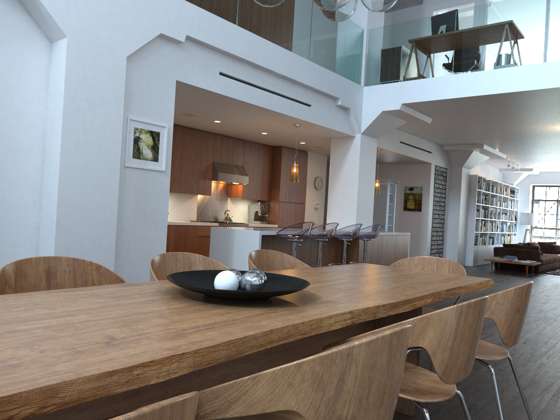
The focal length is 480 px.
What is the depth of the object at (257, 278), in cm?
205.7
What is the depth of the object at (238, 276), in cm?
204.2
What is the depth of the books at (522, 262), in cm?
1152.1
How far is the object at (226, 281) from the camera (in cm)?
193.9
